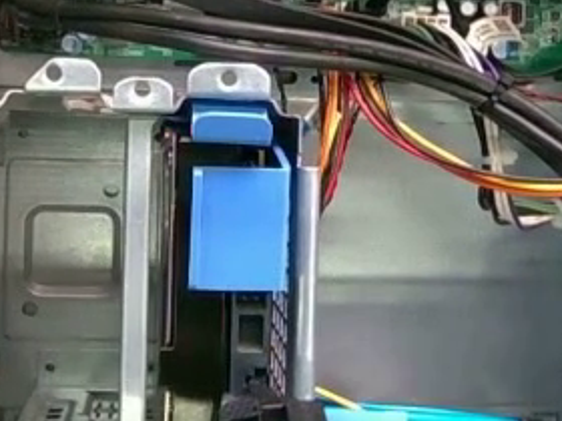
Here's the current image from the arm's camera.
point column 376, row 183 z-depth (centimetres) ... 33.5
nearer the camera, point column 544, row 119 or point column 135, row 231 ... point column 135, row 231
distance between point column 282, row 265 and point column 376, row 183 (centimetres) ... 17.1
